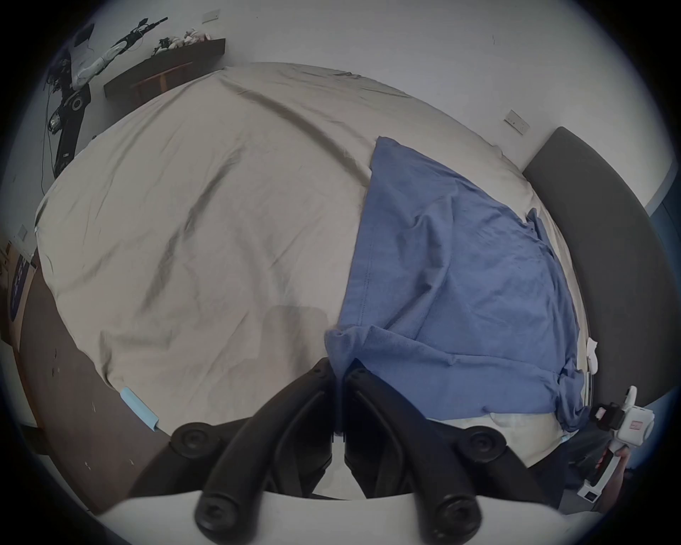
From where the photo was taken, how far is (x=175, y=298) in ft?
0.460

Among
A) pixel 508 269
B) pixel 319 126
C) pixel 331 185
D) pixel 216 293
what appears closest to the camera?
pixel 216 293

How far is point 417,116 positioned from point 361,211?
68.0 centimetres

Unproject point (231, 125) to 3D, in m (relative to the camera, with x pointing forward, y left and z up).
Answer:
(0.278, 0.207, 0.280)

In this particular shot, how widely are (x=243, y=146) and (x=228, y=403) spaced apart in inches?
13.06

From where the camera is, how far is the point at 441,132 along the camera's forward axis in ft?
1.807

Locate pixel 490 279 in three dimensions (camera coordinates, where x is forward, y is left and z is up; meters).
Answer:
(0.249, -0.224, -0.009)

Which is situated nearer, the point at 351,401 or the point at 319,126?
the point at 351,401

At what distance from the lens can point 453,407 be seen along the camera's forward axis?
0.154 meters

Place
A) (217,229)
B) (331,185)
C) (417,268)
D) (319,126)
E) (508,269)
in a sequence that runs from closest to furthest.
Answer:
(217,229) → (417,268) → (331,185) → (508,269) → (319,126)

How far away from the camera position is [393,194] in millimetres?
267

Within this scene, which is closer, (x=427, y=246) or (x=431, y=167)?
(x=427, y=246)

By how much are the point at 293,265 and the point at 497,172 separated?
0.824 metres

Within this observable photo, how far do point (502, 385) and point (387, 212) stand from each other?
269 mm

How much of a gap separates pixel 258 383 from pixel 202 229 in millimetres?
160

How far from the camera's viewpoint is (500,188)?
0.462 meters

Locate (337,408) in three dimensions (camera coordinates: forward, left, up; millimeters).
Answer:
(89, 2, -70)

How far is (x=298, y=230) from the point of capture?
0.202 m

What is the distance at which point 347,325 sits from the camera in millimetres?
171

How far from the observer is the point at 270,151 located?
0.838 feet

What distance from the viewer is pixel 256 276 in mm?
171

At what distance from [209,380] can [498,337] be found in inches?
12.69

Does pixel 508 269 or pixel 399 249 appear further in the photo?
pixel 508 269
